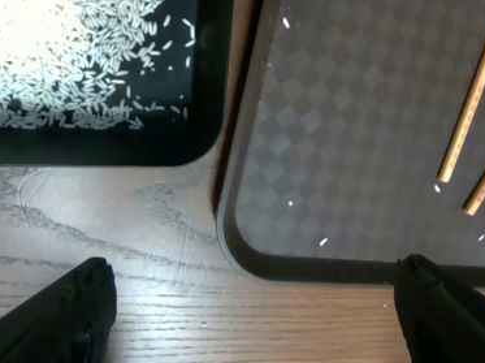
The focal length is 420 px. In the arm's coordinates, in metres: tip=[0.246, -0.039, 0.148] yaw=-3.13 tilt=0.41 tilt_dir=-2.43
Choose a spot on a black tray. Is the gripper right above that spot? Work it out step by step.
Black tray: at (174, 141)
Going straight down, the gripper lands at: (172, 149)
Error right in the image ≈ 0.004 m
Error up in the image ≈ 0.000 m
Image right, in the arm's axes = (cos(yaw), sin(yaw)) = (cos(-3.13), sin(-3.13)) = (-1.000, -0.012)
Image up, in the arm's axes = (-sin(yaw), cos(yaw)) = (0.012, -1.000)
Move = error right × image right + error up × image up = 0.004 × (-1.000, -0.012) + 0.000 × (0.012, -1.000) = (-0.004, 0.000) m
New position = tip + move = (0.246, -0.039) + (-0.004, 0.000) = (0.242, -0.039) m
Distance to move = √((-0.004)² + 0.000²) = 0.004 m
Lined up (within 0.02 m)? 0.004 < 0.02, so yes
